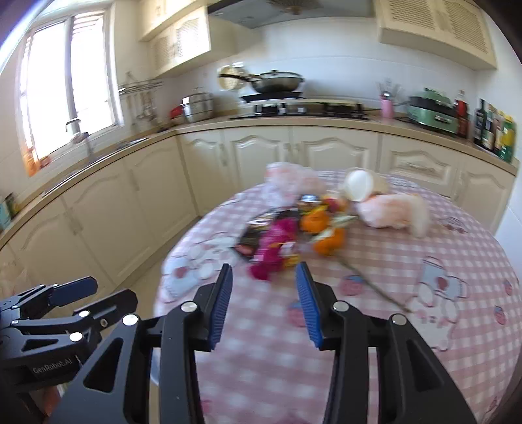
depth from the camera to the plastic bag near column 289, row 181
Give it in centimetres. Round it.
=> Approximately 35 cm
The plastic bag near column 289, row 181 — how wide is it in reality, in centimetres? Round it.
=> Approximately 11 cm
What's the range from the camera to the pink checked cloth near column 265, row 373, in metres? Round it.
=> Approximately 0.13 m
